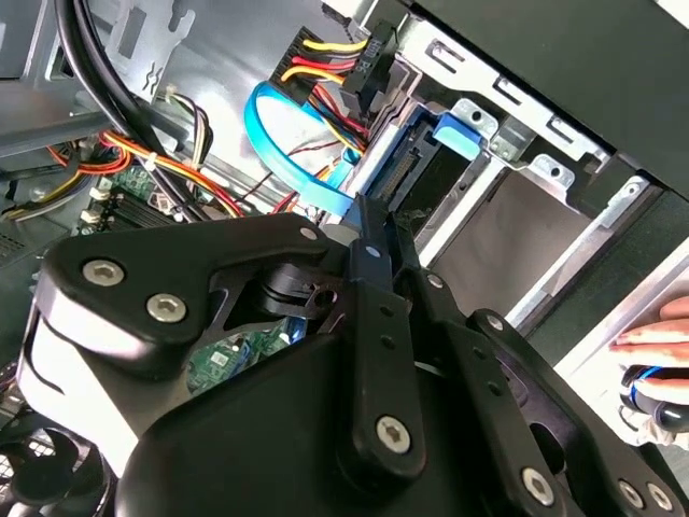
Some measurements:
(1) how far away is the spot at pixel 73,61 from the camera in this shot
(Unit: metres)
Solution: 0.177 metres
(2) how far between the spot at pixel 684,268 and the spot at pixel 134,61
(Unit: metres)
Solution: 0.419 metres
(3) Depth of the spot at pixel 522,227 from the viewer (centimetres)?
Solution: 23.0 centimetres
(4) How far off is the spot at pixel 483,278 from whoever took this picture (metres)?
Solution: 0.252 metres
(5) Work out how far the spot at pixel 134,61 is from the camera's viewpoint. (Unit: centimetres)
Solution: 23.7 centimetres
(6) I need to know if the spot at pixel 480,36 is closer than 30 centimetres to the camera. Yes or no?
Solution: yes
